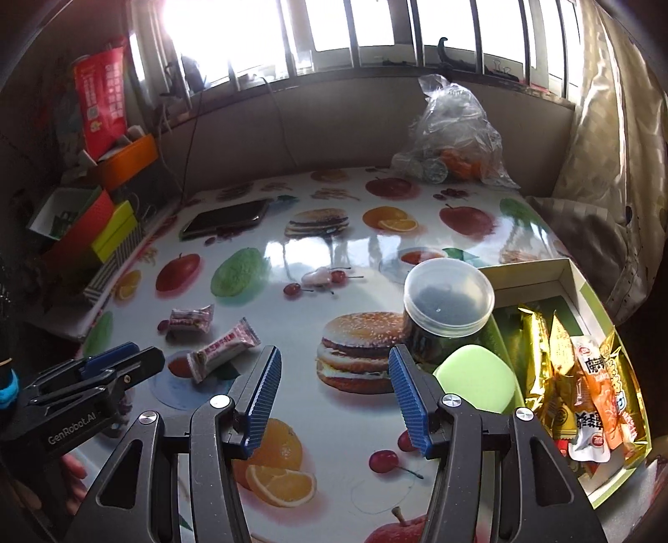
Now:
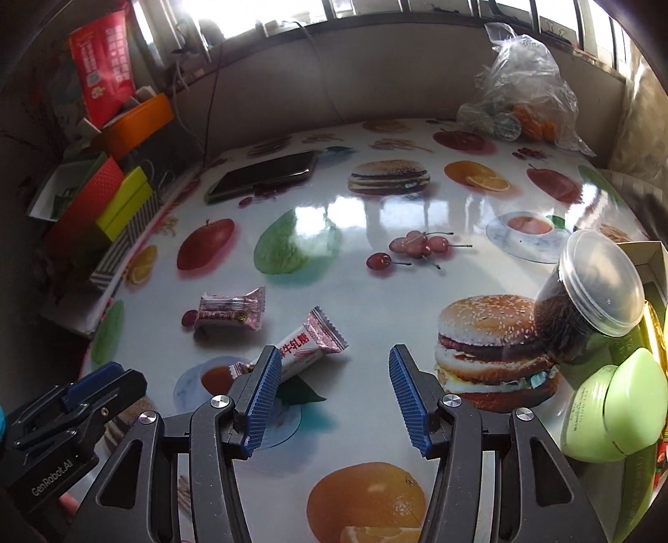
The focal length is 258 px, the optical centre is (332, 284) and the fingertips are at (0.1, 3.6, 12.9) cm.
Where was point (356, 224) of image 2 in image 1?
[282, 263]
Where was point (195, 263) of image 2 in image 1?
[169, 287]
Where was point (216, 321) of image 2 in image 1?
[180, 326]
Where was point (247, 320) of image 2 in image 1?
[201, 326]
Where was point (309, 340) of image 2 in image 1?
[235, 337]
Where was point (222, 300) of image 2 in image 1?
[186, 312]
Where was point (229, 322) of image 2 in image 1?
[189, 327]
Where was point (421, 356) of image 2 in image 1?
[307, 351]
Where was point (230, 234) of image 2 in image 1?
[196, 266]
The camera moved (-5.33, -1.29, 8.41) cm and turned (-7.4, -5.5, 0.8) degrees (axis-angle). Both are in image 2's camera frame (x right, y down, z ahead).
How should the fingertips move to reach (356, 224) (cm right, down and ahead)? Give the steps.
In image 1: (282, 263)
Lens distortion: small
With the camera's turn undone = (282, 263) rotated by (7.4, 5.5, -0.8) degrees = (306, 230)
Parallax in x = 306 − 356 = -50 px
Pixels from centre = 306 − 332 = -26 px
Depth = (focal length × move right − pixels from centre × move ahead) ÷ parallax = (258 × (-5.33) − (-26) × 8.41) ÷ (-50) = (-1375.14 − (-218.66)) ÷ (-50) = -1156.48 ÷ (-50) = 23.1 cm
Right of the camera = (x − centre x) × depth ÷ focal length = (356 − 332) × 23.1 ÷ 258 = 2.1 cm
Down from the camera = (y − centre y) × depth ÷ focal length = (224 − 284) × 23.1 ÷ 258 = -5.4 cm
From the fingertips = (right, down, depth) − fingertips = (2.1, -5.4, 23.1) − (0.1, 3.6, 12.9) = (2.0, -9.0, 10.2) cm
Is that point where the fingertips would close? no
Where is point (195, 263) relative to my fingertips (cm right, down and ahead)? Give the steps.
In image 1: (169, 287)
Lens distortion: too large to triangulate
Estimated depth ≈ 25.3 cm
Right of the camera ≈ -15.0 cm
Down from the camera ≈ -2.3 cm
From the fingertips = (right, down, depth) − fingertips = (-15.0, -2.3, 25.3) − (0.1, 3.6, 12.9) = (-15.1, -5.9, 12.4) cm
Is that point where the fingertips would close? no
